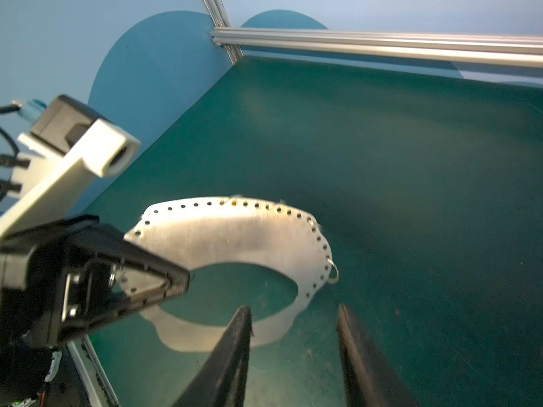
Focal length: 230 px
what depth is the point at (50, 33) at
It's about 47.2 cm away.
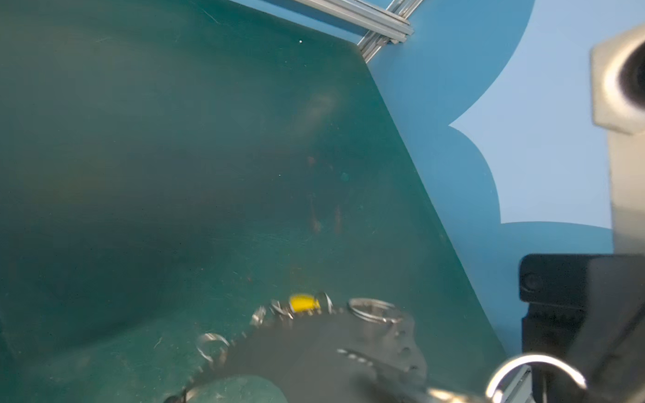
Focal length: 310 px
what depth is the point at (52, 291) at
It's about 21.7 cm away.
